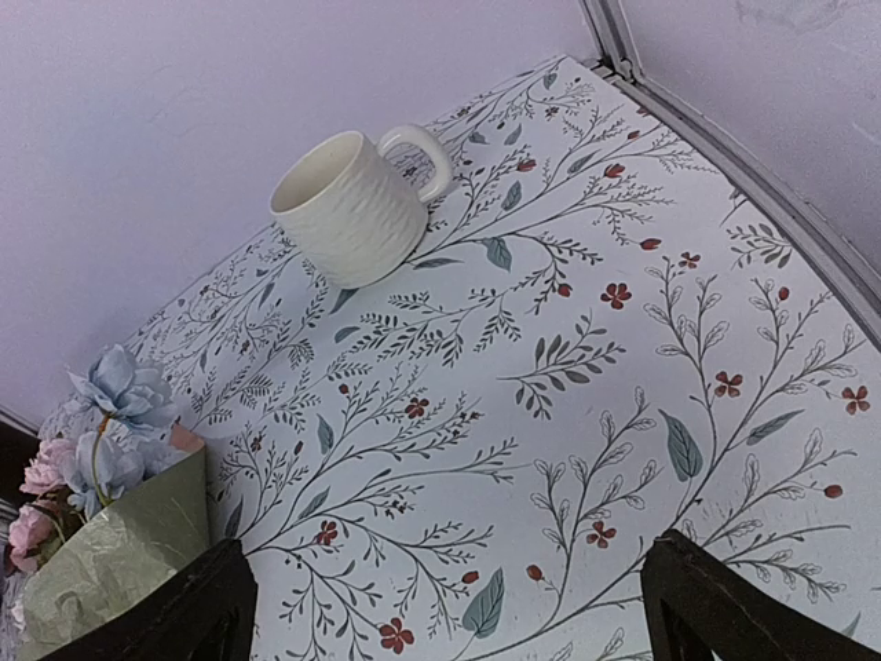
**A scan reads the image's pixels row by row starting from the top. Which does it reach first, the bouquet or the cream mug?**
the cream mug

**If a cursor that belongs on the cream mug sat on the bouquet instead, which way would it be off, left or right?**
left

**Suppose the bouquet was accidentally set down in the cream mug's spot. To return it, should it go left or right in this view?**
left

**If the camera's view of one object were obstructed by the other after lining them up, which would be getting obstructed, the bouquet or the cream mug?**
the cream mug

